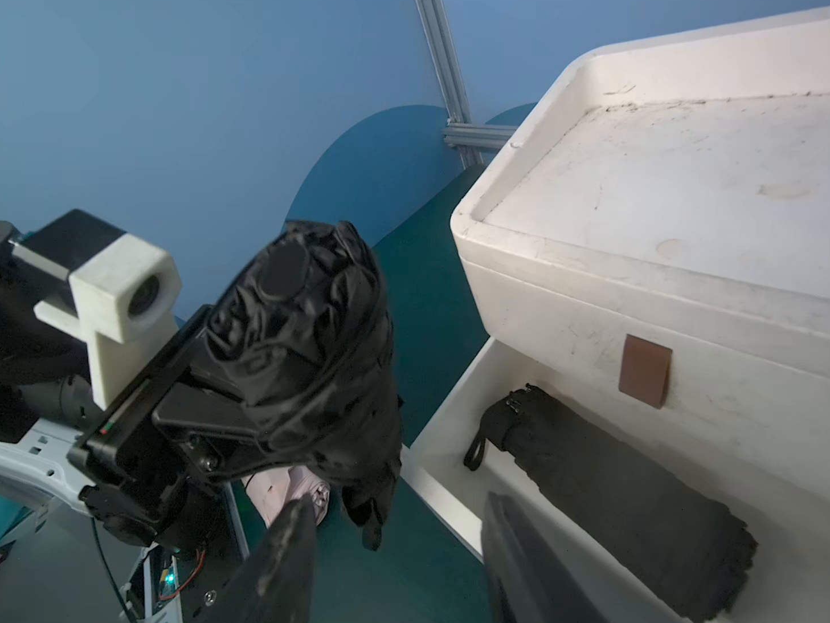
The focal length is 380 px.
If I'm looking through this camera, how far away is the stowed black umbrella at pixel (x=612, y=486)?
~0.237m.
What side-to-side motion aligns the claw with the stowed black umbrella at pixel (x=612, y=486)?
0.136m to the right.
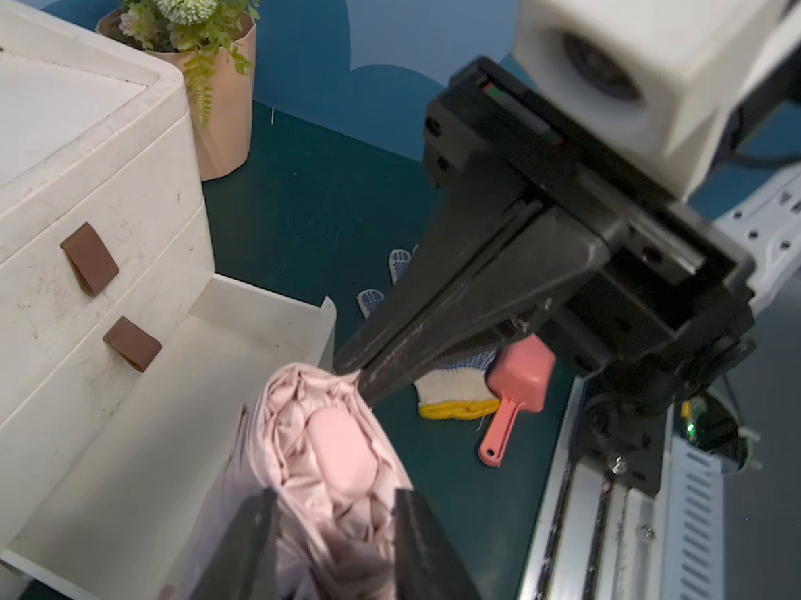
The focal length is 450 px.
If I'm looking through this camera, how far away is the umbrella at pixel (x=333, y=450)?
~0.100m.
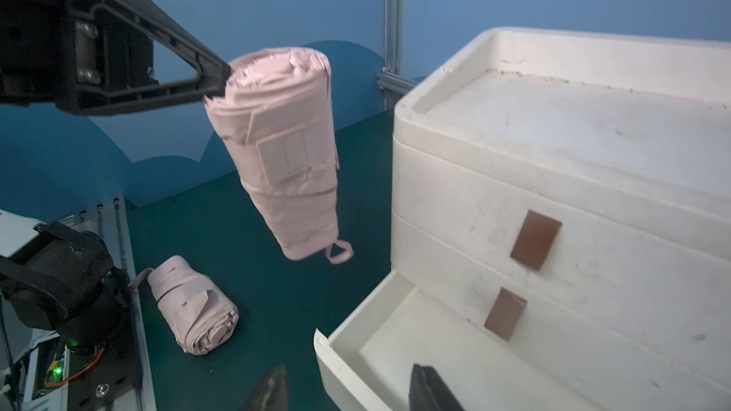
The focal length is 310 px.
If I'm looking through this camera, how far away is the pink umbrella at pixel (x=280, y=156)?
~0.182m.
